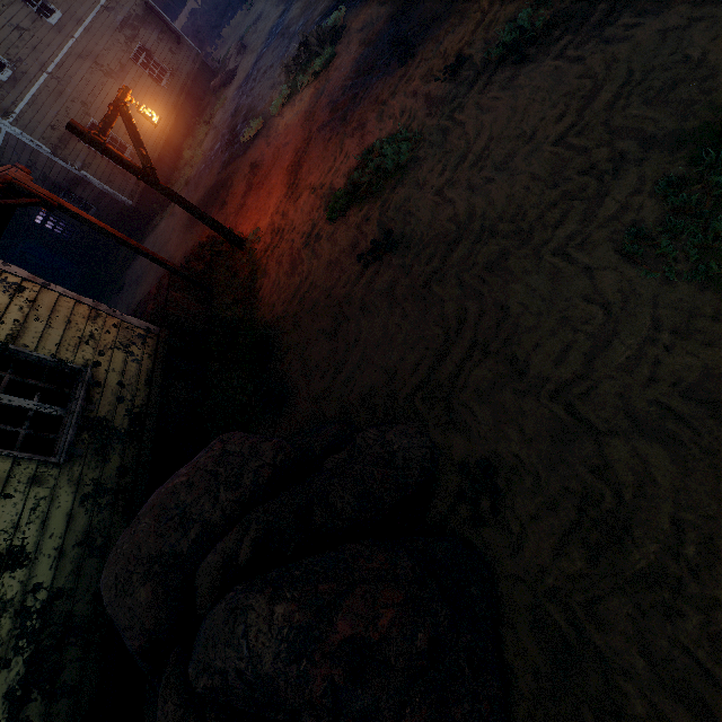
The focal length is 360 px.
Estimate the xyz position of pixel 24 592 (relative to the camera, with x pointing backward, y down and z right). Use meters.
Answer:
(-3.46, 2.22, -3.22)

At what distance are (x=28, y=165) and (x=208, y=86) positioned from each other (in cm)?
1116

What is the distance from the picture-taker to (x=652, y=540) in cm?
222

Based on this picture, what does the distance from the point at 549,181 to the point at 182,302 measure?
665 centimetres

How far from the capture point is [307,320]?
549 cm

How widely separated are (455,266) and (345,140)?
457 centimetres

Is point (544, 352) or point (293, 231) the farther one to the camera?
point (293, 231)

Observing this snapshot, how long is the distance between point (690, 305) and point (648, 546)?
1679 mm

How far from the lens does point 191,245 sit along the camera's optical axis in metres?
10.9

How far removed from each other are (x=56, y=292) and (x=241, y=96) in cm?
1290

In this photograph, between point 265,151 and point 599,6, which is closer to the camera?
point 599,6

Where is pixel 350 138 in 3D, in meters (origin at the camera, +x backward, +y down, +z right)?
(-6.93, -4.28, -0.21)

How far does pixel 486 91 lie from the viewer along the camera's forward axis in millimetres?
4883

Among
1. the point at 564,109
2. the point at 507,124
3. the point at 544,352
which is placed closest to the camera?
the point at 544,352

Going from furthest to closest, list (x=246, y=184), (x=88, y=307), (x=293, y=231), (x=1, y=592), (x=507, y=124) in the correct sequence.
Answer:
(x=246, y=184) → (x=293, y=231) → (x=88, y=307) → (x=507, y=124) → (x=1, y=592)

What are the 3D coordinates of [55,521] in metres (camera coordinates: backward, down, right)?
(-3.92, 1.75, -3.31)

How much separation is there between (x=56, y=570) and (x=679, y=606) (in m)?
5.28

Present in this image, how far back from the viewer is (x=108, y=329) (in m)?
5.70

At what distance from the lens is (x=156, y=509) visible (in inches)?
118

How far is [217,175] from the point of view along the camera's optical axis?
39.7ft

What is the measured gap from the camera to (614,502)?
7.95ft

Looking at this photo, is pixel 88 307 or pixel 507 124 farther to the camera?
pixel 88 307

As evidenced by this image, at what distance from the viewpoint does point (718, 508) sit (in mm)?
2113
